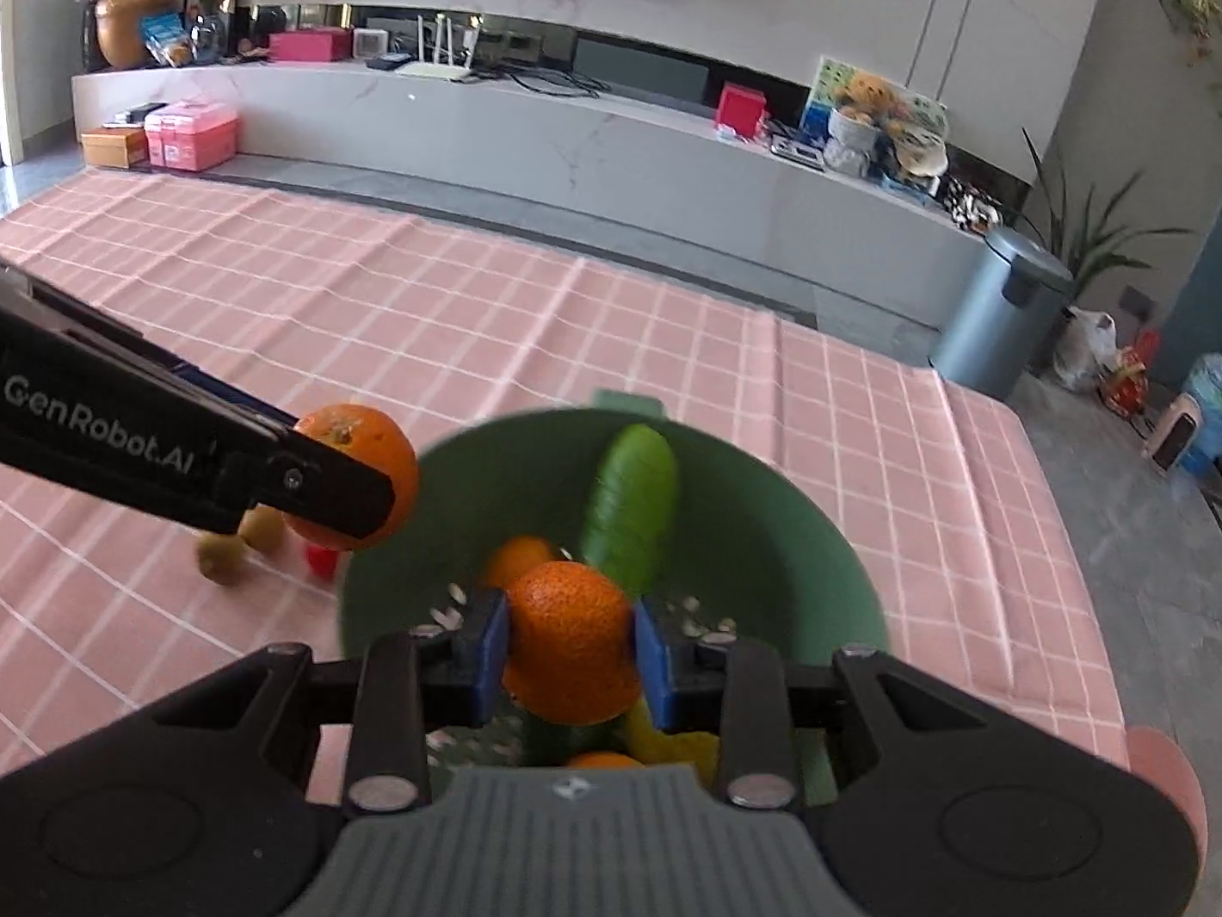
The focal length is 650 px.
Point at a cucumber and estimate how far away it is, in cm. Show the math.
Location: (632, 506)
Edge pixels: (590, 498), (672, 521)
Size in pixels = sqrt((672 - 590)**2 + (521 - 498)**2) = 85 px
Real size ~ 3.4 cm
Distance from the camera = focal length * real size / size in pixels = 650 * 3.4 / 85 = 26.0 cm
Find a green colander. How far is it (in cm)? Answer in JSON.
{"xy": [807, 553], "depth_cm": 25.4}
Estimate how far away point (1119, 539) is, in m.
1.07
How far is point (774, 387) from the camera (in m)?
0.46
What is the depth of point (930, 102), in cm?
138.9
